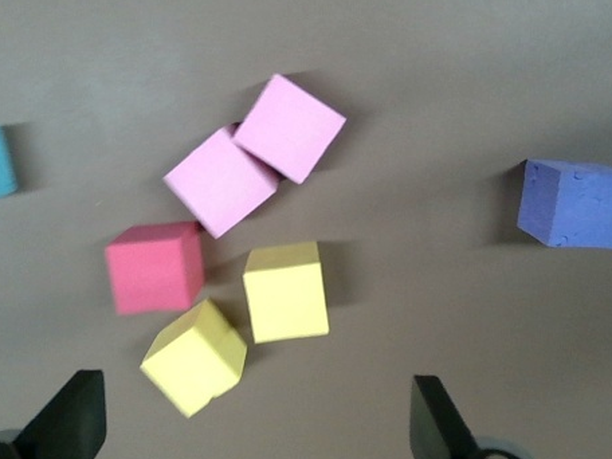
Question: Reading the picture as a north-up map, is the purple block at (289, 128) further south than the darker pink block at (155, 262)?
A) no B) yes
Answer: A) no

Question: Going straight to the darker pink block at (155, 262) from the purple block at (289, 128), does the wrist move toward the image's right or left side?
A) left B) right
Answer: A) left

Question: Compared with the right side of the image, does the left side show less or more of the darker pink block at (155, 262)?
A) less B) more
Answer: B) more

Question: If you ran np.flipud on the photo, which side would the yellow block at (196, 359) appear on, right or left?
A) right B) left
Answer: B) left

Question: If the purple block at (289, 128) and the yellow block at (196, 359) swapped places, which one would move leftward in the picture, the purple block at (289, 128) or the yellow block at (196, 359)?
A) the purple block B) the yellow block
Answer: A) the purple block

